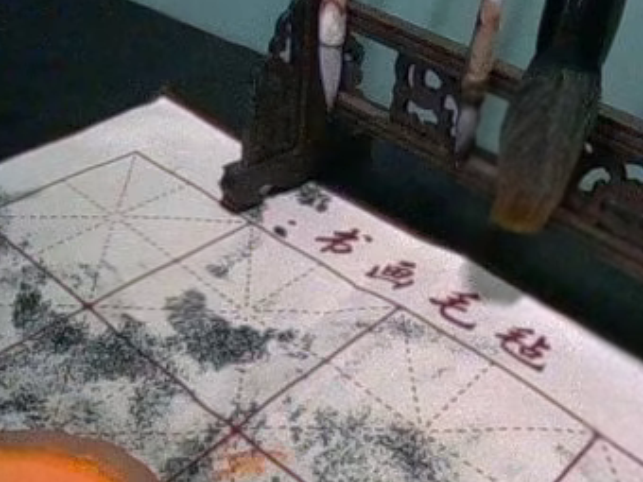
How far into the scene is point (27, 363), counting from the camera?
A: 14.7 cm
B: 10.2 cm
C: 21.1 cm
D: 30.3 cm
D
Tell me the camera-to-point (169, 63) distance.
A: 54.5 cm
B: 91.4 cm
A
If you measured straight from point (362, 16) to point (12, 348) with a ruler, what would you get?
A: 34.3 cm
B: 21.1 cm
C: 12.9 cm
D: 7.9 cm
B
